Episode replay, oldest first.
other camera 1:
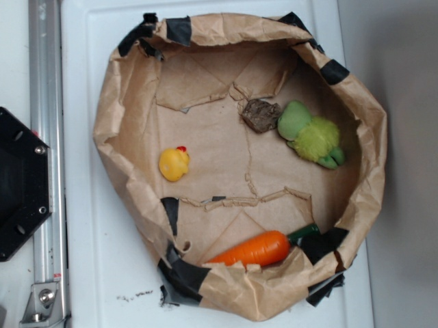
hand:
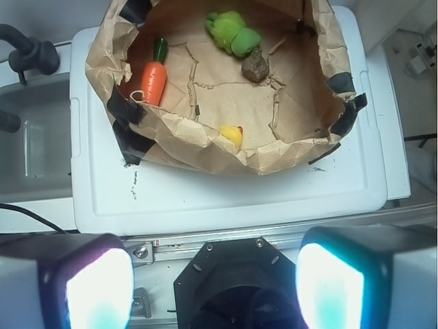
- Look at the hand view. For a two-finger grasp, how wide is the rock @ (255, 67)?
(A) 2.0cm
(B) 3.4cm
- B
